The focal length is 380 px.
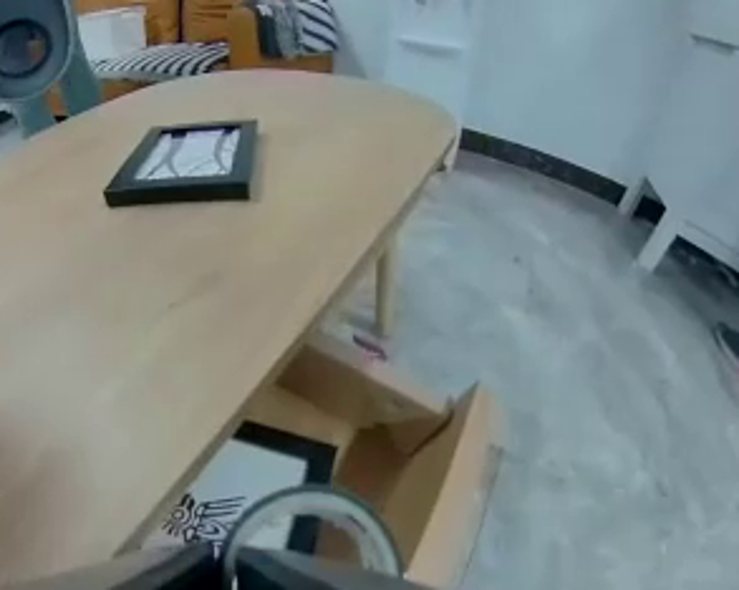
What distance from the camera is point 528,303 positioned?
0.99m

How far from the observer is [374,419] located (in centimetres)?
25.2

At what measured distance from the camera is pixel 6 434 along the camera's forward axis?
0.353 feet

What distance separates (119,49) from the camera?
1341mm

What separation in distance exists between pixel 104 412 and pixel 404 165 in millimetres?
317

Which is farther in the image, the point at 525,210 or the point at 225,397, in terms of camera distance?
the point at 525,210

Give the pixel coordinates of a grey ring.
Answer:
(314, 525)

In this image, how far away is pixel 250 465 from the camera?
0.719ft

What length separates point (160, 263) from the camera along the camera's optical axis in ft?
0.68

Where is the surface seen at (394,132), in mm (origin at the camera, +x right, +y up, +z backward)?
(33, 177, -427)

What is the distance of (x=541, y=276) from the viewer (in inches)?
43.26

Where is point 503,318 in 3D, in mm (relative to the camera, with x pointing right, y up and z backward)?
(313, -50, -928)

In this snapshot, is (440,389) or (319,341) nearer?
(319,341)

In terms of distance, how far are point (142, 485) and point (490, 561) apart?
1.938 ft

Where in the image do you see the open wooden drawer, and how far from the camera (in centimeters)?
(447, 467), 18.0 centimeters

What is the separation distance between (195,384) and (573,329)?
3.258 feet

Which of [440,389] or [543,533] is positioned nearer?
[543,533]

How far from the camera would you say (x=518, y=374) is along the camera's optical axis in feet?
2.65

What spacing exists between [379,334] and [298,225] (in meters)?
0.56
